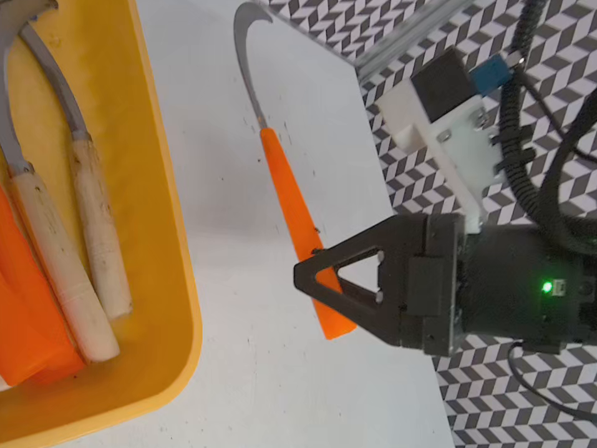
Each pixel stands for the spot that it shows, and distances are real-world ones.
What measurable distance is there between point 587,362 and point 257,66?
599 mm

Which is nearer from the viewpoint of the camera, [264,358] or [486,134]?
[486,134]

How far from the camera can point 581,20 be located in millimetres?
683

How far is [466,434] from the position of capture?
723 mm

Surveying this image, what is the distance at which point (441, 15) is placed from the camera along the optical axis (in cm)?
78.7

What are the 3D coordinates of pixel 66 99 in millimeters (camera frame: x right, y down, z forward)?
(-175, -87, 304)

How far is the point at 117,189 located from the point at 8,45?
120 millimetres

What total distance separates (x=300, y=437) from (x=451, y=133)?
303 mm

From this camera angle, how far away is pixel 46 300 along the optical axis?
0.781 ft

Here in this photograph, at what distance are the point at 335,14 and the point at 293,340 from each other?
52.2 centimetres

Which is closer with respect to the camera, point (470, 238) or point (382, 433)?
point (470, 238)

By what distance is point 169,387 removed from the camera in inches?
9.25

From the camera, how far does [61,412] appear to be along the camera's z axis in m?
0.200

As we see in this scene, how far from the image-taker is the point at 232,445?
34.2cm

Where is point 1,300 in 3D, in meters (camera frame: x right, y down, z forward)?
(-0.159, 0.038, 0.199)

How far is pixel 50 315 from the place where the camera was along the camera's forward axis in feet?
0.774

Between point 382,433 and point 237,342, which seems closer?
point 237,342

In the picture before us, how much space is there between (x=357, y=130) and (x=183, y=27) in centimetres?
37.0

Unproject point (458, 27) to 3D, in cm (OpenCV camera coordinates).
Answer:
(24.9, -29.1, 77.4)

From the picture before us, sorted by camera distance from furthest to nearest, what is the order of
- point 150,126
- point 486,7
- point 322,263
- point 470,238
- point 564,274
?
point 486,7 → point 150,126 → point 322,263 → point 470,238 → point 564,274

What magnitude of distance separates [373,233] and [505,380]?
22.79 inches

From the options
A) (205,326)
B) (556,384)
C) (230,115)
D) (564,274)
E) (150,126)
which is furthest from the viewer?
(556,384)

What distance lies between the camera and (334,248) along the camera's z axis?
26.1cm
